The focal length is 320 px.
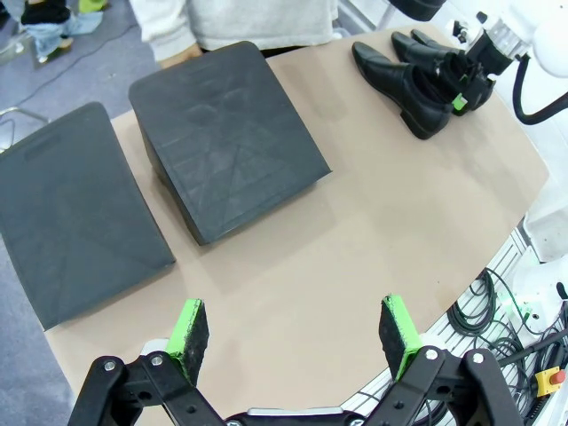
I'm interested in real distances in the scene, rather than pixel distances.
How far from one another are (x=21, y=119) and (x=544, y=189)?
298.9cm

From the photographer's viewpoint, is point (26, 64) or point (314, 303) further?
point (26, 64)

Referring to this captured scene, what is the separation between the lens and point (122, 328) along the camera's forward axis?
39.9 centimetres

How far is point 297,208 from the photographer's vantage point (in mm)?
512

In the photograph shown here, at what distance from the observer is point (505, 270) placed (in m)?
0.727

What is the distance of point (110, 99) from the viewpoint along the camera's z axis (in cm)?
138.5

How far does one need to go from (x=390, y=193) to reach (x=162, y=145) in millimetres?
389

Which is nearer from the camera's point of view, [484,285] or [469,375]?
[469,375]

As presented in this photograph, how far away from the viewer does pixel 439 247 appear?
1.775ft

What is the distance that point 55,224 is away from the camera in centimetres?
33.9

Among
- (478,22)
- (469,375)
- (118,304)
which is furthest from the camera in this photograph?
(478,22)

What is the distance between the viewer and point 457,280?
1.729ft

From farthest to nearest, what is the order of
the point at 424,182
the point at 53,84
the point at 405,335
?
the point at 53,84 > the point at 424,182 > the point at 405,335

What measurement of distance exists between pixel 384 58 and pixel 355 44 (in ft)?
0.247

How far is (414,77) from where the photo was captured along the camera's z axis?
55.7 centimetres

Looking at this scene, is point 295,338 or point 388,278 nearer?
point 295,338

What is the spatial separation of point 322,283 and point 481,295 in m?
0.500

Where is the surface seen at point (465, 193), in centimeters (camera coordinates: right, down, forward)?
(38.0, -4.7, 59.5)

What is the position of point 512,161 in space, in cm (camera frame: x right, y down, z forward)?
(58.9, -14.1, 67.0)

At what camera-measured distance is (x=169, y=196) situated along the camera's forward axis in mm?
474

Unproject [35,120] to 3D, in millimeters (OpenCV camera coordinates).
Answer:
(-1294, -503, 1261)

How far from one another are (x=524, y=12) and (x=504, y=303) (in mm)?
698

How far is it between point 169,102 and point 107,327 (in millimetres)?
332
